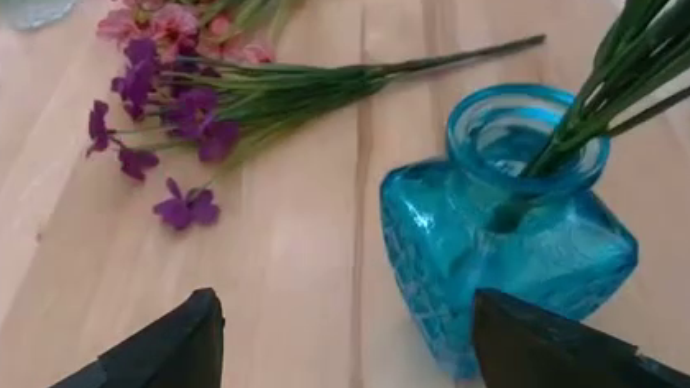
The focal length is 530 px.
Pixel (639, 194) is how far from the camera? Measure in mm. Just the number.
308
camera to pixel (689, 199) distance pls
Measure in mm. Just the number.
304
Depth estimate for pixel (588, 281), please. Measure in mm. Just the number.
172
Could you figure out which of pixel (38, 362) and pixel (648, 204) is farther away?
pixel (648, 204)
